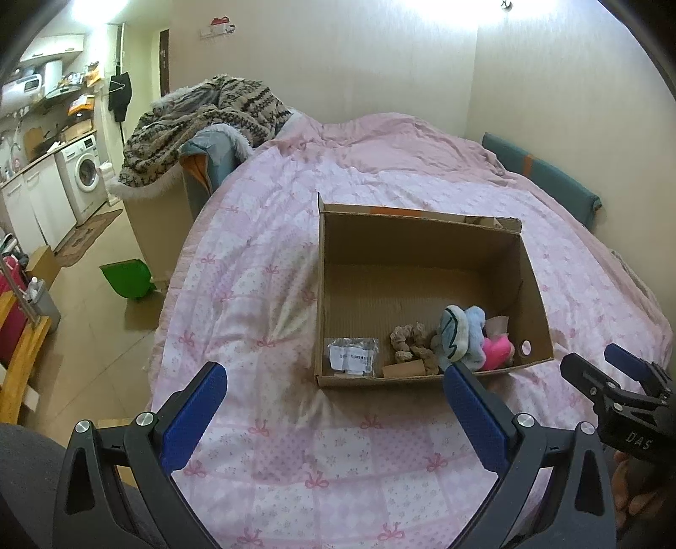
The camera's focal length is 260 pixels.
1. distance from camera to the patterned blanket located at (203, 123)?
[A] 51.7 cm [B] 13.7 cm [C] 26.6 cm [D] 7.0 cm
[A]
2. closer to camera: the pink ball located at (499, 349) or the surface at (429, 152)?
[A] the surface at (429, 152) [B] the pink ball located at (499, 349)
[B]
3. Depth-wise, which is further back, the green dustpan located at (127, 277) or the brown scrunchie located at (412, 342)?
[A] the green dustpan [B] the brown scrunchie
[A]
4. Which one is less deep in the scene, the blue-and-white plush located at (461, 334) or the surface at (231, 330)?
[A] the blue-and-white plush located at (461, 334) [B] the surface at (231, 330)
[A]
